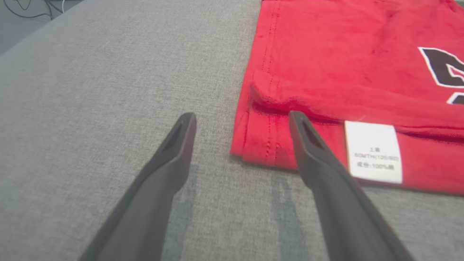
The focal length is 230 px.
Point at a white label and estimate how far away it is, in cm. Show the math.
Position in the image: (374, 153)
Endpoints: (373, 123), (373, 180)
Size in the image = 180 - 123 = 57 px
Actual size ≈ 3.2 cm
Depth = focal length * actual size / size in the image = 230 * 3.2 / 57 = 12.9 cm
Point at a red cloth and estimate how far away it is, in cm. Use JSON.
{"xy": [338, 66], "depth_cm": 17.9}
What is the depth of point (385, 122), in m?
0.132
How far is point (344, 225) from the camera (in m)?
0.060
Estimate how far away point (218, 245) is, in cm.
10.7
